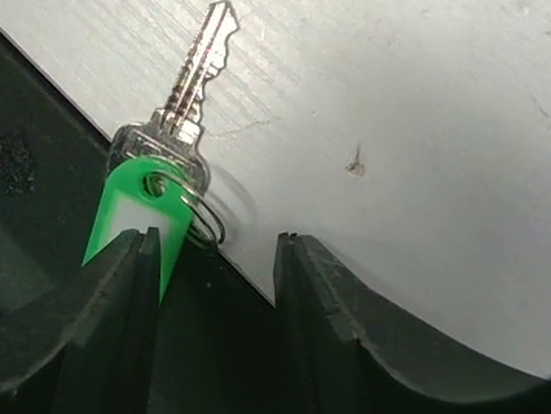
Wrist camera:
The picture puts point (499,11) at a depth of 13 cm.
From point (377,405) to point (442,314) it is 9 cm.
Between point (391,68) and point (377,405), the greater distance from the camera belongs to point (391,68).
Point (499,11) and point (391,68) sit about 2 cm from each other.
